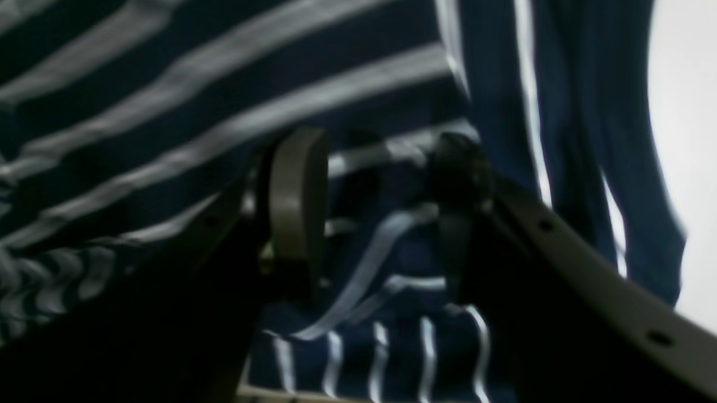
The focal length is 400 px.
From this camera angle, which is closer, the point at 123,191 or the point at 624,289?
the point at 624,289

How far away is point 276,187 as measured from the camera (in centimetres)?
8.7

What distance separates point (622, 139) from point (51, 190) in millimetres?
263

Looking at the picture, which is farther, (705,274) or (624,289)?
(705,274)

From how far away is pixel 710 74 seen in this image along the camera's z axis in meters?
0.129

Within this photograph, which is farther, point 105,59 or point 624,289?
point 105,59

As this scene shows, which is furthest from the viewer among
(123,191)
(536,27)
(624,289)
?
(123,191)

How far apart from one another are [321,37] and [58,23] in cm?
11.6

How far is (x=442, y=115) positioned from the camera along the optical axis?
0.492 feet

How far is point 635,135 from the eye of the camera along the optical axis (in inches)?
5.54

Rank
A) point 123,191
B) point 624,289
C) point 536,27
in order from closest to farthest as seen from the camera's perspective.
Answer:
1. point 624,289
2. point 536,27
3. point 123,191

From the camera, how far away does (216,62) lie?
0.527ft

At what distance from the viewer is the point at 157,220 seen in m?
0.198

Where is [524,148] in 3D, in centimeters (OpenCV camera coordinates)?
(6.4, -2.0, 14.9)

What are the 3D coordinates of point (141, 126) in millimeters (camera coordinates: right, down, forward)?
(-97, -33, 180)

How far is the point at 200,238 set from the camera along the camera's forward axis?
0.253ft

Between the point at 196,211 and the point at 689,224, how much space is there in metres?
0.212

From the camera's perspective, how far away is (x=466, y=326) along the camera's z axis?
0.164 meters

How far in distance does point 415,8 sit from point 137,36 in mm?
114

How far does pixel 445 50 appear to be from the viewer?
14.1cm

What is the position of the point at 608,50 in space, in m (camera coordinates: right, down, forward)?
(0.086, -0.052, 0.132)

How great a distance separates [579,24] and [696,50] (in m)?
0.040

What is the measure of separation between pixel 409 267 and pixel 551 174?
71 millimetres
